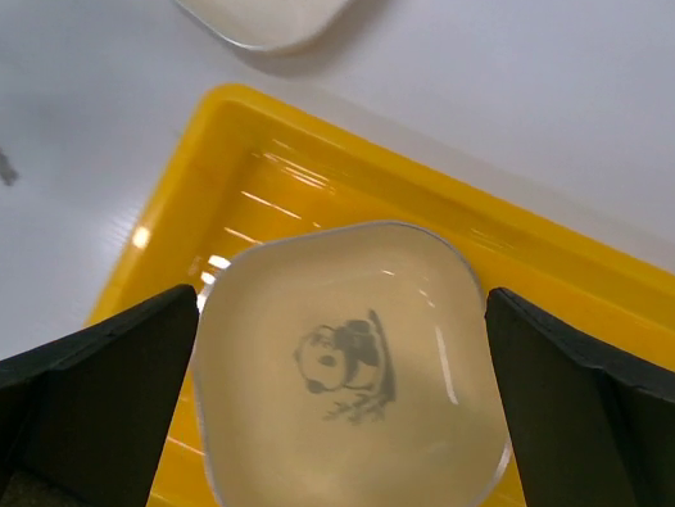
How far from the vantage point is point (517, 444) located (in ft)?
0.396

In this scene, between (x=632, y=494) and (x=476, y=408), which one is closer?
(x=632, y=494)

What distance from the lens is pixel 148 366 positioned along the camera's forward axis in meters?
0.119

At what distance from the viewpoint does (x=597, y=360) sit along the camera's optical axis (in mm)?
88

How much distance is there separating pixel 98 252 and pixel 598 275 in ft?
0.979

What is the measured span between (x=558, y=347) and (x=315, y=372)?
7.55 inches

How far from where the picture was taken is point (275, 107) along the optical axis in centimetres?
26.6

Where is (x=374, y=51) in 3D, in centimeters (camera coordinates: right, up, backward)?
(2.5, 13.6, -33.2)

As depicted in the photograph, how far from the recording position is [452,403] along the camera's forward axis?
0.260 m

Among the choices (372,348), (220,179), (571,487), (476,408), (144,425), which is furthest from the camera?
(220,179)

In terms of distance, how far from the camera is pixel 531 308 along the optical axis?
4.71 inches

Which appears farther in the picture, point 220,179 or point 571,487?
point 220,179

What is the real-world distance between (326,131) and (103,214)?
0.524 feet

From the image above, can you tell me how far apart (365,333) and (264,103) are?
0.440 feet

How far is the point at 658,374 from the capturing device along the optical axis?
8.2 centimetres

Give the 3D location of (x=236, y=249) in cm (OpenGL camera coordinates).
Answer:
(-6.3, 0.3, -31.8)

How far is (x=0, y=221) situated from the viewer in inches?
12.77

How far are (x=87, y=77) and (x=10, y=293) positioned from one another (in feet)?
0.481

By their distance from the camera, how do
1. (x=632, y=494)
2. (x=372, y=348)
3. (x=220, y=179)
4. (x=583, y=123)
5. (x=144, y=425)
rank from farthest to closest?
(x=583, y=123) > (x=220, y=179) > (x=372, y=348) > (x=144, y=425) > (x=632, y=494)

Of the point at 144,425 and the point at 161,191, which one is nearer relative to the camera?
the point at 144,425

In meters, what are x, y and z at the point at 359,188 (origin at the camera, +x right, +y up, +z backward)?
(0.014, 0.041, -0.311)

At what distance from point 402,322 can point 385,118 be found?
13.7 cm

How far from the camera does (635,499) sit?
0.069 metres
